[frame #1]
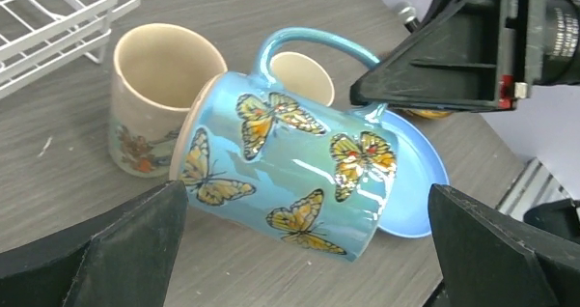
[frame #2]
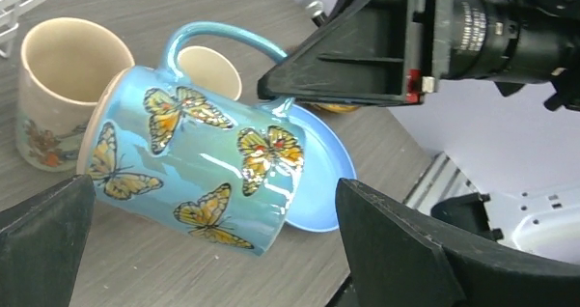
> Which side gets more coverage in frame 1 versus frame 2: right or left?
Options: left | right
left
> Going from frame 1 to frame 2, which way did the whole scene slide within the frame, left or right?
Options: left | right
left
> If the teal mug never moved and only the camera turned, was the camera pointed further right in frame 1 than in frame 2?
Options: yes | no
no
